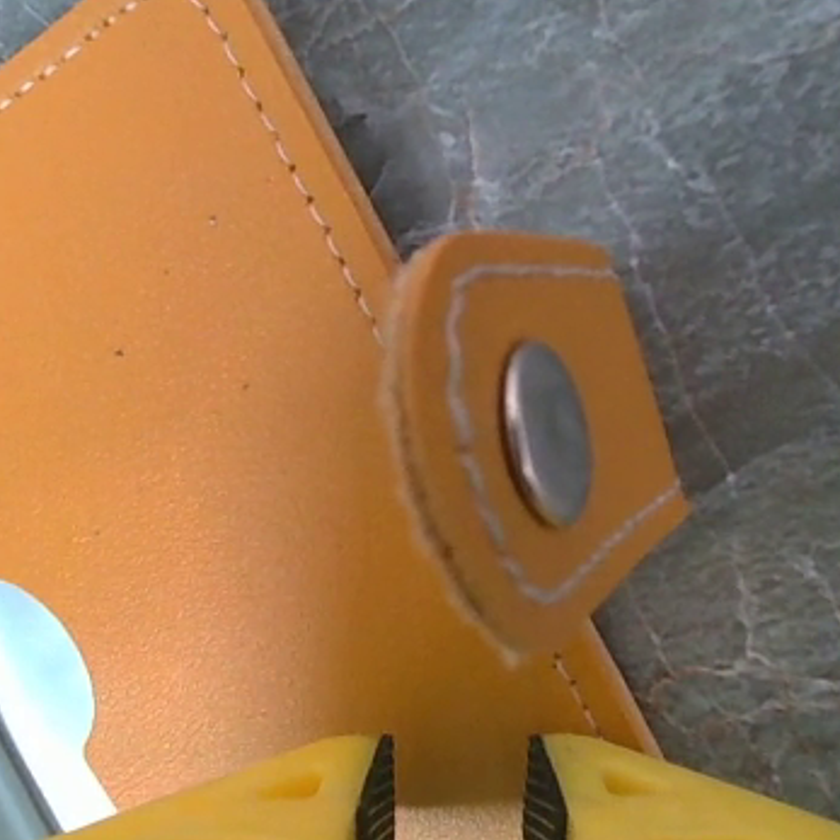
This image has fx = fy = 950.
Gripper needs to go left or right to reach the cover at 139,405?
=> left
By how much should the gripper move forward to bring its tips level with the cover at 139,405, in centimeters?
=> approx. 1.3 cm
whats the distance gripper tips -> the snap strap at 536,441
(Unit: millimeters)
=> approx. 44 mm
